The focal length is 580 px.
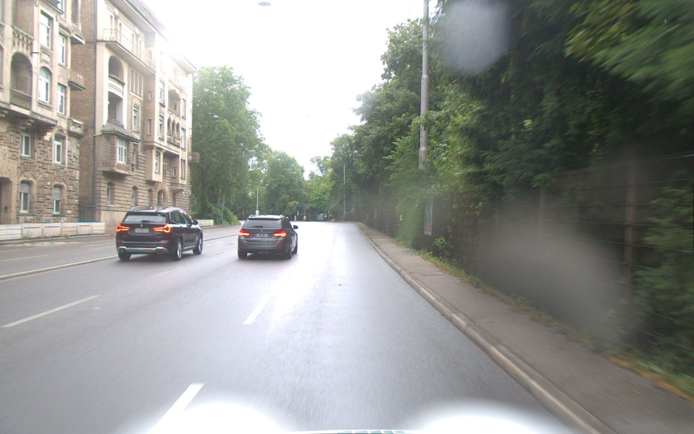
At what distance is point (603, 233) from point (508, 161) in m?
2.35

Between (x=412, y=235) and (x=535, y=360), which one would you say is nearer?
(x=535, y=360)

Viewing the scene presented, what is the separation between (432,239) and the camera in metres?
19.2

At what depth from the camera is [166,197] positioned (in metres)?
64.2

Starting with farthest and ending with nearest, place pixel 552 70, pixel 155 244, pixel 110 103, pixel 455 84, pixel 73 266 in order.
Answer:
pixel 110 103
pixel 155 244
pixel 73 266
pixel 455 84
pixel 552 70

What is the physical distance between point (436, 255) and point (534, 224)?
373 inches

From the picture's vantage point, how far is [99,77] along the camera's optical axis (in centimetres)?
4753

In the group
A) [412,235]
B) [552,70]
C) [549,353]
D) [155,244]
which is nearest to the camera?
[549,353]

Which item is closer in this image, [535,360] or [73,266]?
[535,360]

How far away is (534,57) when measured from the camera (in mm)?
8293

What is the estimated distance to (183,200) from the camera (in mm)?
70116

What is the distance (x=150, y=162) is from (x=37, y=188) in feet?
66.9

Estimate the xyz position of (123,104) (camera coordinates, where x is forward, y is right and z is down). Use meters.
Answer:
(51.73, -20.33, -9.18)

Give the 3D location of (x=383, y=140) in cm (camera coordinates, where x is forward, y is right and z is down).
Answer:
(3919, 205, -468)

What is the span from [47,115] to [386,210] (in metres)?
22.5

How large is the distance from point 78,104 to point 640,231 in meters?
48.6

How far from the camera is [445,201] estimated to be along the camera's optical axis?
672 inches

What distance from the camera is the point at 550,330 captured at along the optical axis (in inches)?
275

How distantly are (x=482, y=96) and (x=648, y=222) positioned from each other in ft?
15.0

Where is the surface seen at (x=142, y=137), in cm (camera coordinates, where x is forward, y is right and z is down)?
(5649, -2033, -699)

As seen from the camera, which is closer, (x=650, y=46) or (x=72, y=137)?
(x=650, y=46)

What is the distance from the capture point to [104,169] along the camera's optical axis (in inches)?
1865

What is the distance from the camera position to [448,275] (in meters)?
13.2
